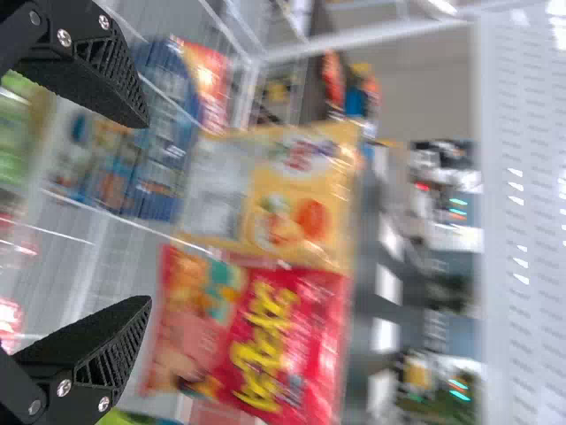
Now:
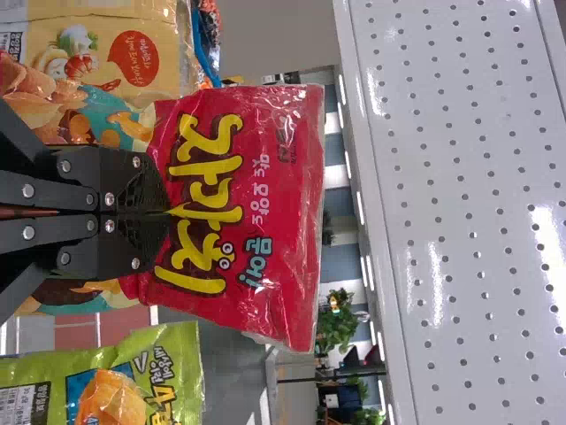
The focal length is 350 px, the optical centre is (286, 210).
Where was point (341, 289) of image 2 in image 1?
[465, 369]
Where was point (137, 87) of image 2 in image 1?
[307, 241]
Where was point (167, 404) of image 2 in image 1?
out of view
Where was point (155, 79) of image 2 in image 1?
[320, 237]
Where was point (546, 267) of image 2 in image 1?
out of view
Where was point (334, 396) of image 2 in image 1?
out of view
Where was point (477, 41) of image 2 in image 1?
out of view
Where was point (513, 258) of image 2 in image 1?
out of view
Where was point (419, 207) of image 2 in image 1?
[535, 388]
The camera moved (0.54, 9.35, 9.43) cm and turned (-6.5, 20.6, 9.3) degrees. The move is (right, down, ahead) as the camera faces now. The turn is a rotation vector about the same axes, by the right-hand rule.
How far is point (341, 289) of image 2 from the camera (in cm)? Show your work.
In image 1: (465, 369)
Lens distortion: small
With the camera's turn undone = (465, 369) rotated by (6.5, -20.6, -9.3) degrees = (339, 292)
Parallax in y = 292 - 289 = 3 px, too small to triangulate
Depth ≈ 690.1 cm
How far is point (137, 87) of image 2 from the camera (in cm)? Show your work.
In image 1: (307, 241)
Lens distortion: small
With the camera's turn undone = (307, 241) rotated by (6.5, -20.6, -9.3) degrees = (180, 208)
Parallax in y = 208 - 87 = 121 px
Pixels from centre = 208 - 210 = -2 px
Depth = (focal length · move down - pixels from centre · move ahead) / parallax = (350 · 9.35 - (-2) · 9.43) / 121 = (3272.5 - (-18.86)) / 121 = 3291.36 / 121 = 27.2 cm
